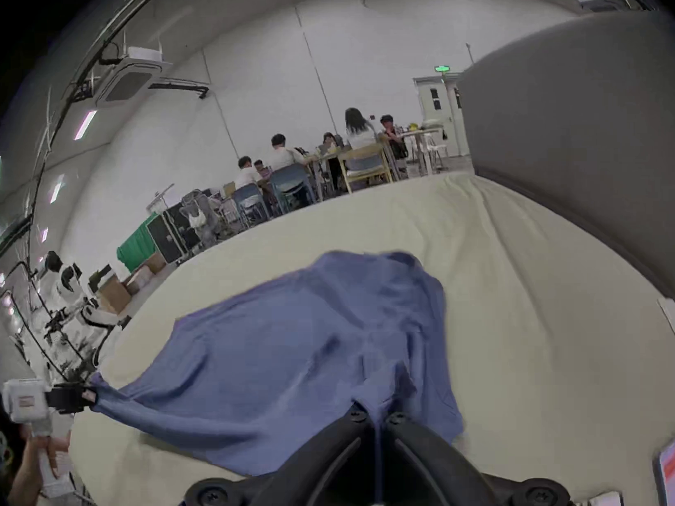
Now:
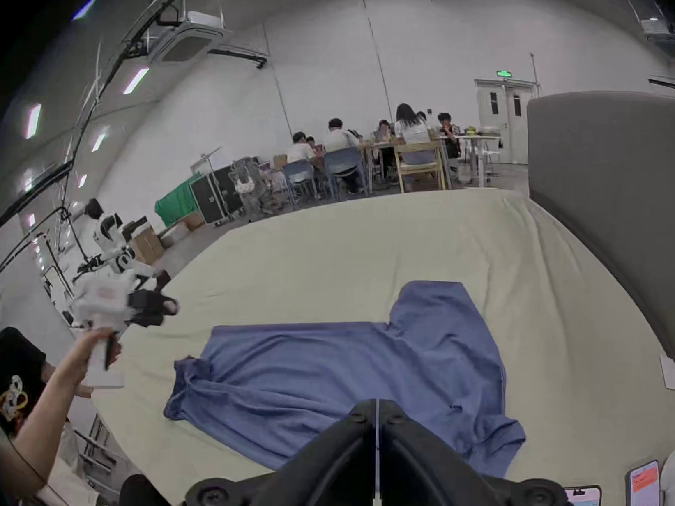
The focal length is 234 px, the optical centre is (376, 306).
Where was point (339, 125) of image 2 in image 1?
[282, 141]
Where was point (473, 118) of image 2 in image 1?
[416, 117]
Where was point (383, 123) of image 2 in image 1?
[327, 135]
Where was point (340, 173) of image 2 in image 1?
[288, 191]
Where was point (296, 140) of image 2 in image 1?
[241, 165]
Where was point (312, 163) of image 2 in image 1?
[260, 186]
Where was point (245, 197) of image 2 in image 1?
[199, 231]
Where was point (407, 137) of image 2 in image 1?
[353, 144]
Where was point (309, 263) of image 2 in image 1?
[242, 279]
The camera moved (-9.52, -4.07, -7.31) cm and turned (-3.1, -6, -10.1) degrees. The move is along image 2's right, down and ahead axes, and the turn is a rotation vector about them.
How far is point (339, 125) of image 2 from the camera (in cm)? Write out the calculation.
Same point in image 1: (282, 141)
Lens distortion: too large to triangulate
Estimated depth ≈ 257.2 cm
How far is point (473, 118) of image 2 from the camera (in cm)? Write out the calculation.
Same point in image 1: (416, 117)
Lens distortion: too large to triangulate
Estimated depth ≈ 397.8 cm
